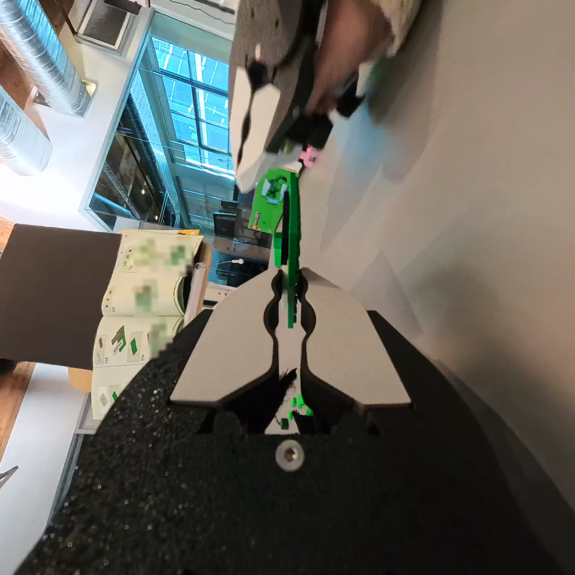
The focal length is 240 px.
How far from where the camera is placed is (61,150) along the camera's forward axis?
2515 mm

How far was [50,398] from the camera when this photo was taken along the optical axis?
10.184 feet

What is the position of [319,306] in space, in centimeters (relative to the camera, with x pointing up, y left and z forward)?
(-0.8, -1.3, 9.7)

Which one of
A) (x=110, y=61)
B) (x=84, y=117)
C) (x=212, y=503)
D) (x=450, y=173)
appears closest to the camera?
(x=212, y=503)

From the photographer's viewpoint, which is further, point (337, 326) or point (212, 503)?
point (337, 326)

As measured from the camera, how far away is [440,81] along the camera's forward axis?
0.138m

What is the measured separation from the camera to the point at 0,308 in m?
0.500

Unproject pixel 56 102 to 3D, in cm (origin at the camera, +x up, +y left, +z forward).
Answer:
(190.2, 237.8, 248.6)

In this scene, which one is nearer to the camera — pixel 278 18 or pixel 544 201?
pixel 544 201

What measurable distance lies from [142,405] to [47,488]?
4.710 m

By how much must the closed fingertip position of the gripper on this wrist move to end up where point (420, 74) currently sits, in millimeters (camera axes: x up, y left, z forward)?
(129, -86, 13)

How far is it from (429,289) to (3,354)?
0.740 metres

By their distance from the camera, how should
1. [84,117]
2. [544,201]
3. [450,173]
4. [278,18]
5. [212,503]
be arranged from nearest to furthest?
1. [212,503]
2. [544,201]
3. [450,173]
4. [278,18]
5. [84,117]

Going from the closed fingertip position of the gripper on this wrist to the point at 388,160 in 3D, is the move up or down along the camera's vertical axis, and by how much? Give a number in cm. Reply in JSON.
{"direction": "up", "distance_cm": 8.4}

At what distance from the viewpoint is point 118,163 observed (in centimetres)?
417.4

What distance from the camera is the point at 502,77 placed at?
0.101m

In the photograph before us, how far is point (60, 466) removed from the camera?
2998mm

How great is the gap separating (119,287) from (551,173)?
59.5 centimetres

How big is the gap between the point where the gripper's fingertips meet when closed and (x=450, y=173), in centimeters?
9.6

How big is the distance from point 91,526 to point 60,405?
448.1 centimetres

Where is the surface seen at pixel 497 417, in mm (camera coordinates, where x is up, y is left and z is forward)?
(-44, -71, 82)

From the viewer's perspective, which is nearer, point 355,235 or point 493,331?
point 493,331

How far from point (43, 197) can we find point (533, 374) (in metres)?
3.527

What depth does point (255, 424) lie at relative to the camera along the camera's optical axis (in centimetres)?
31.1

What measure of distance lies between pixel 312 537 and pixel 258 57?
0.249 m

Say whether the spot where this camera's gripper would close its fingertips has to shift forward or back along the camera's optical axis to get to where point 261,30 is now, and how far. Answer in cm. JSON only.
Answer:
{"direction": "forward", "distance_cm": 2.3}

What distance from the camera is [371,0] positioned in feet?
0.506
